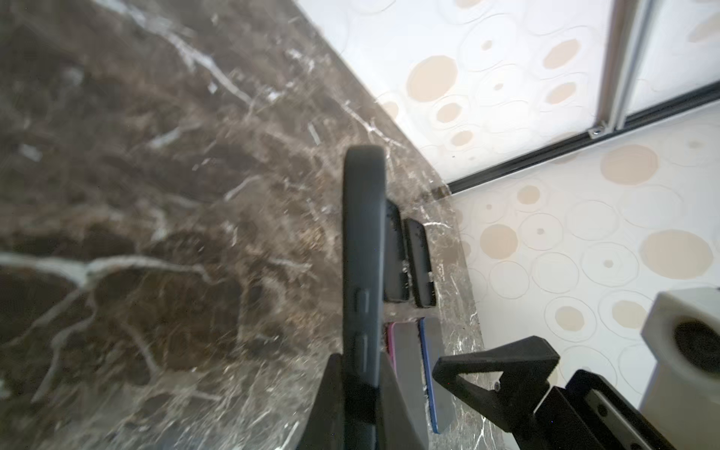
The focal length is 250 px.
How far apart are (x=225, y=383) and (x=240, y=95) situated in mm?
218

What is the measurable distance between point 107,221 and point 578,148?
975mm

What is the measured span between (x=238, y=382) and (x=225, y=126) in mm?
182

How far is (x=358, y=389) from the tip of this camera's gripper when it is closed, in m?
0.026

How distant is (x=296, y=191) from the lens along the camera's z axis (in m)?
0.256

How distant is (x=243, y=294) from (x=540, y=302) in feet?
2.596

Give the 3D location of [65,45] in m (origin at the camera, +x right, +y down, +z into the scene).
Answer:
(-0.162, -0.094, 0.140)

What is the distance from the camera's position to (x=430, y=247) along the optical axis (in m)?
0.538

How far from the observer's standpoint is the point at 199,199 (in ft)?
0.581

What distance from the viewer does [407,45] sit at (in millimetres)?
465

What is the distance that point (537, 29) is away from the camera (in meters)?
0.454

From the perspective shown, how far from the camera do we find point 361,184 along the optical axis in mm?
58

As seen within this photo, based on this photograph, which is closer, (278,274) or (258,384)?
(258,384)

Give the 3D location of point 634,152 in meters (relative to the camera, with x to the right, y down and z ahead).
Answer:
(0.717, -0.175, 0.649)

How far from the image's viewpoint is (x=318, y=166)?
0.297 m

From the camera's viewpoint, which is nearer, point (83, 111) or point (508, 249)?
point (83, 111)

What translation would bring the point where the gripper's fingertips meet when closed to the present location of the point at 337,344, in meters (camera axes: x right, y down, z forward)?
(-0.018, 0.059, 0.153)

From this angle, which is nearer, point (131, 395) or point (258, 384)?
point (131, 395)

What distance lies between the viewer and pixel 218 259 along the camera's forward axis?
177mm

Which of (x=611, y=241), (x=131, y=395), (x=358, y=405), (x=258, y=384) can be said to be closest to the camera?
(x=358, y=405)

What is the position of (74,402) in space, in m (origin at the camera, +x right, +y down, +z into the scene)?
(-0.124, 0.072, 0.110)

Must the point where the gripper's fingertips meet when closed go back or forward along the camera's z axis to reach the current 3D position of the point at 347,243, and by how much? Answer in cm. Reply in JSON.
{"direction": "back", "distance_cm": 3.4}

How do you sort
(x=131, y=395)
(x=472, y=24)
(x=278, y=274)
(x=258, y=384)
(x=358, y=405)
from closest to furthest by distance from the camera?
(x=358, y=405)
(x=131, y=395)
(x=258, y=384)
(x=278, y=274)
(x=472, y=24)

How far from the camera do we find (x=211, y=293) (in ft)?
0.549

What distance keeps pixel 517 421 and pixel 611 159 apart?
0.802 m

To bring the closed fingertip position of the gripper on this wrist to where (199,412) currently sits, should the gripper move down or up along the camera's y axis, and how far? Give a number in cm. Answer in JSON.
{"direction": "down", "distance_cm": 5.0}

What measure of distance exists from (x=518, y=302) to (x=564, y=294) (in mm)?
110
